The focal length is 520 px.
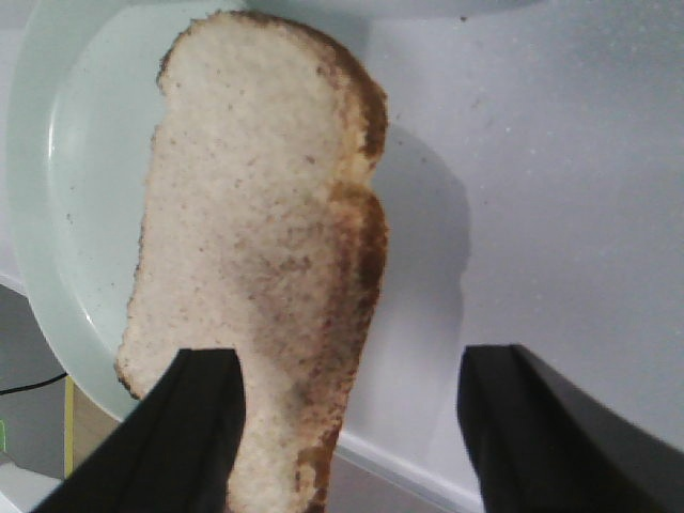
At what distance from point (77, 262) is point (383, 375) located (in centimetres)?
17.2

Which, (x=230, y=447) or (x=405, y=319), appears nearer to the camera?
(x=230, y=447)

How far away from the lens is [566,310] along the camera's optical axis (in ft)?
0.463

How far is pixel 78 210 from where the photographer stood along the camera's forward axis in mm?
258

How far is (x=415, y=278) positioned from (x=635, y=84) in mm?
78

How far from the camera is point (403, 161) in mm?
163

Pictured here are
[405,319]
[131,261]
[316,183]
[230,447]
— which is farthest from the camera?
[131,261]

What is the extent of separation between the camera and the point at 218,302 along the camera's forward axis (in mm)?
166

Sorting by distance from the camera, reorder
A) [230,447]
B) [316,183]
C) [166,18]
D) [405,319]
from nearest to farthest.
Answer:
[230,447] → [316,183] → [405,319] → [166,18]

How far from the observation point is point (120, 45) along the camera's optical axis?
0.225m

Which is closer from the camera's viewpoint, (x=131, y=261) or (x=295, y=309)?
(x=295, y=309)

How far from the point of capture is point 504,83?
0.143 m

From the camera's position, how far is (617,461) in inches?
2.67

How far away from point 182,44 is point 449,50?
0.082m

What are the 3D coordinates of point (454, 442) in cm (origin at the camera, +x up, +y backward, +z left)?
(-6.2, -16.4, -3.6)

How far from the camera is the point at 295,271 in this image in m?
0.141

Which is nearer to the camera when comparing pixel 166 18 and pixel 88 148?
pixel 166 18

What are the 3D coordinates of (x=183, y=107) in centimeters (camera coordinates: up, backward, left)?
(4.4, -17.2, 5.1)

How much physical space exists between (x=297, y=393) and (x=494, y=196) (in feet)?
0.253

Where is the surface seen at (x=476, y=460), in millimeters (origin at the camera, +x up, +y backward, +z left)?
(-40, -99, -26)

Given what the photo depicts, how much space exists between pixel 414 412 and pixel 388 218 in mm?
63

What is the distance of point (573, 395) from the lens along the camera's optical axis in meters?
0.085

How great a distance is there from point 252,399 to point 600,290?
10.0 centimetres
